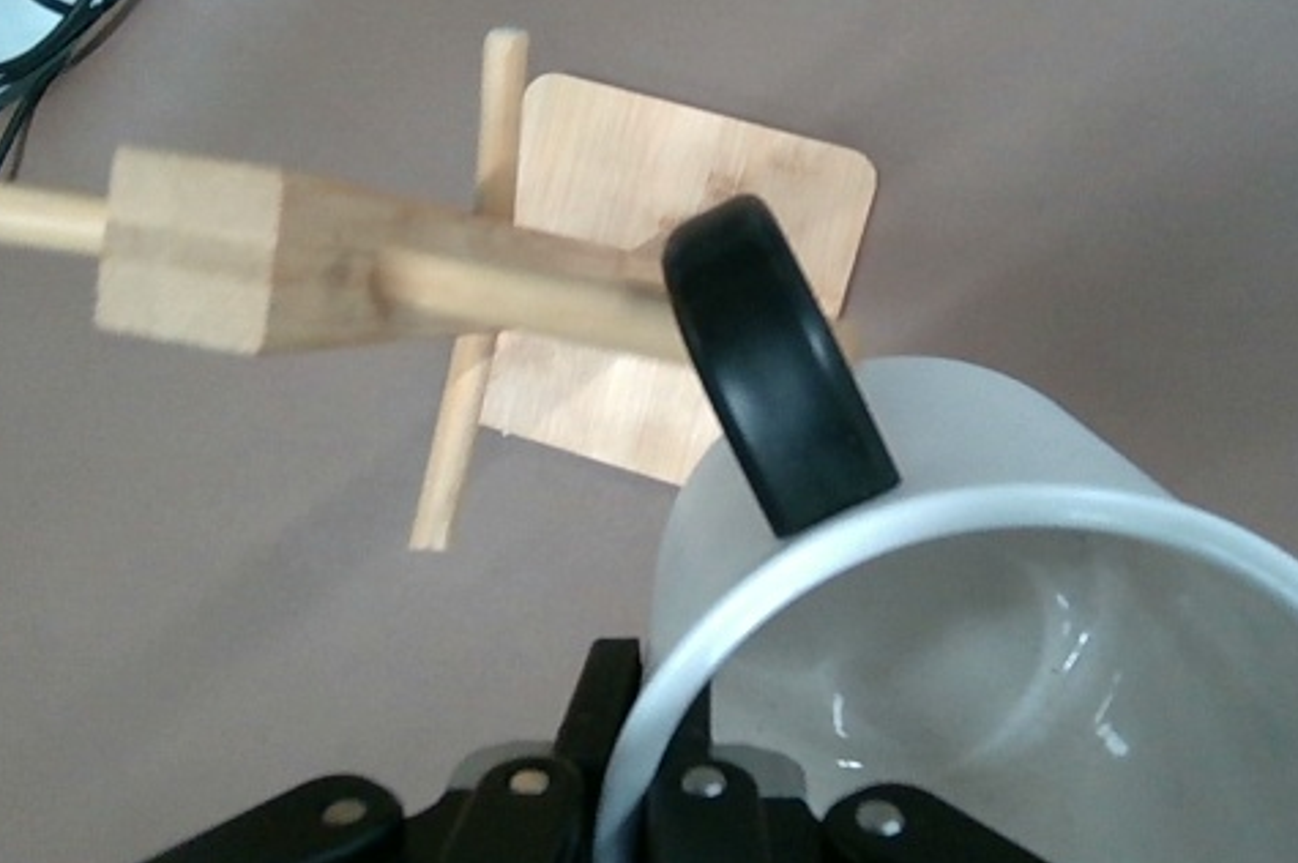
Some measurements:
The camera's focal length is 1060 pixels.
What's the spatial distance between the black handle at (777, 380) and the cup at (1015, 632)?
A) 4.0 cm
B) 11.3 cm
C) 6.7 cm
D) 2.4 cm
B) 11.3 cm

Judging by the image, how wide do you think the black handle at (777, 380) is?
1.5 cm

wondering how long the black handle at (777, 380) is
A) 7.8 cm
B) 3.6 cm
B) 3.6 cm

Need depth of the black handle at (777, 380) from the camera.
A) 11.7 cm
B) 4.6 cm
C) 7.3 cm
A) 11.7 cm

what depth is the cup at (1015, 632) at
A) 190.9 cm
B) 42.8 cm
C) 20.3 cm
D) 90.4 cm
C) 20.3 cm

